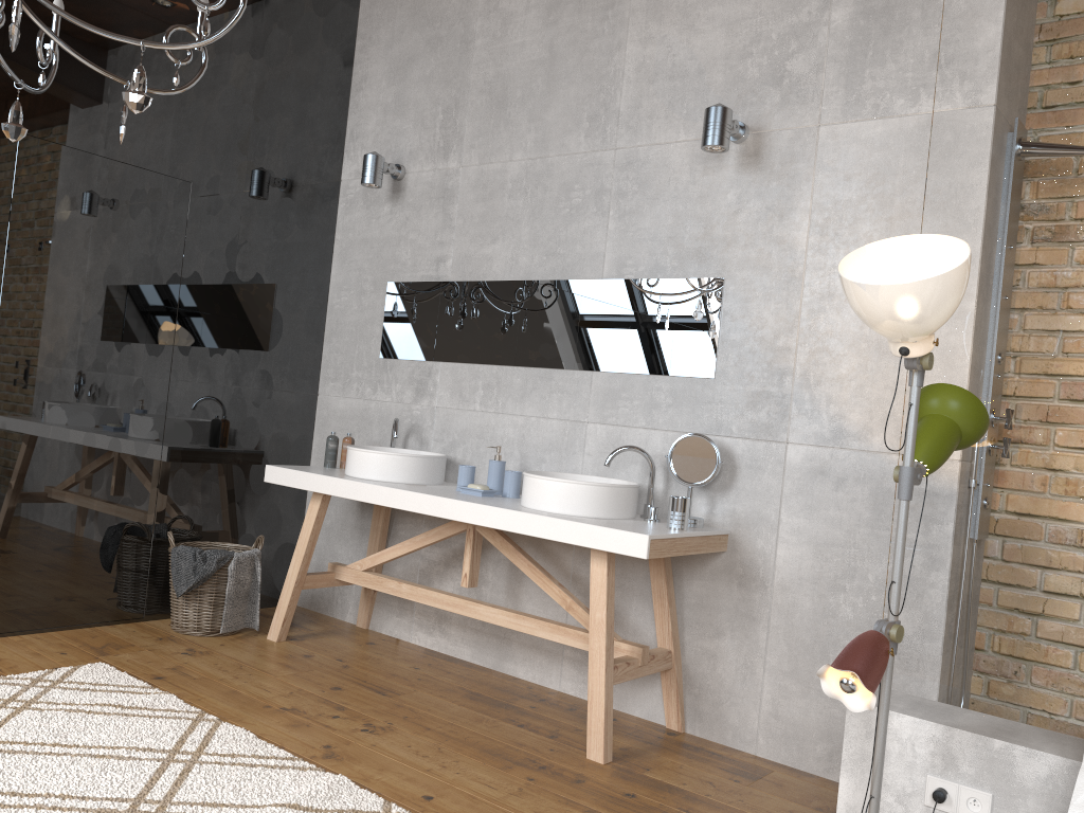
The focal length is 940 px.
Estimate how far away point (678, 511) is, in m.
3.212
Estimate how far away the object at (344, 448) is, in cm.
443.9
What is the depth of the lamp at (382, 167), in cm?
456.5
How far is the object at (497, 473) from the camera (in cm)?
391.2
